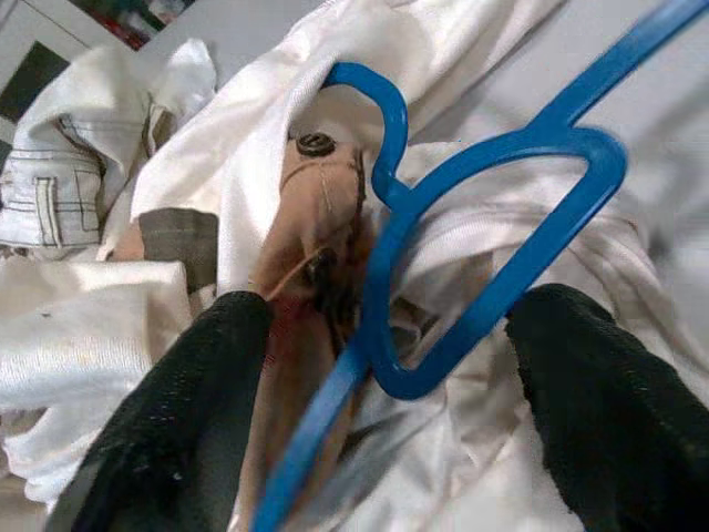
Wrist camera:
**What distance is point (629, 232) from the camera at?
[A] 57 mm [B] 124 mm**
[B]

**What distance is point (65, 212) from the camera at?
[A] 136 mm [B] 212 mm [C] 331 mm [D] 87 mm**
[C]

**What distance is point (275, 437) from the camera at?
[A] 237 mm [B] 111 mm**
[B]

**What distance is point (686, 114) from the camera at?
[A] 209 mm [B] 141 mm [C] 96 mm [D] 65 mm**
[B]

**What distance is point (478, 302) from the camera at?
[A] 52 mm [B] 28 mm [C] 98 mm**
[C]

